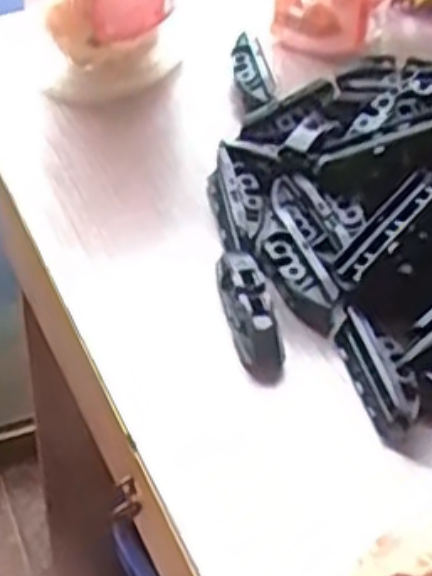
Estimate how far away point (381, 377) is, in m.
0.431
